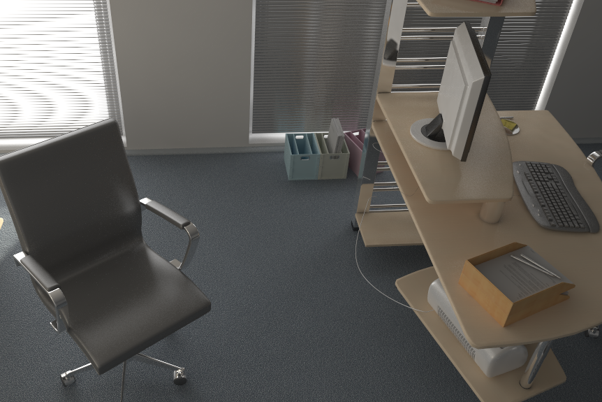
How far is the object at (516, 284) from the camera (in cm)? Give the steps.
Endpoints: (458, 282), (574, 286)
Actual size ~ 40.0 cm
Apparent size = sqrt((574 - 458)**2 + (286 - 282)**2) = 116 px
Focal length ~ 620 px
Depth = focal length * actual size / apparent size = 620 * 40.0 / 116 = 213.8 cm
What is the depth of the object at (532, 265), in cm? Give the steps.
Endpoints: (510, 255), (559, 278)
Actual size ~ 19.3 cm
Apparent size = sqrt((559 - 510)**2 + (278 - 255)**2) = 54 px
Depth = focal length * actual size / apparent size = 620 * 19.3 / 54 = 221.6 cm
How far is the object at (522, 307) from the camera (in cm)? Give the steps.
Endpoints: (462, 286), (569, 297)
Actual size ~ 37.8 cm
Apparent size = sqrt((569 - 462)**2 + (297 - 286)**2) = 108 px
Depth = focal length * actual size / apparent size = 620 * 37.8 / 108 = 217.0 cm
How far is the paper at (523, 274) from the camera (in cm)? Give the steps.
Endpoints: (475, 266), (571, 282)
Actual size ~ 34.2 cm
Apparent size = sqrt((571 - 475)**2 + (282 - 266)**2) = 97 px
Depth = focal length * actual size / apparent size = 620 * 34.2 / 97 = 218.6 cm
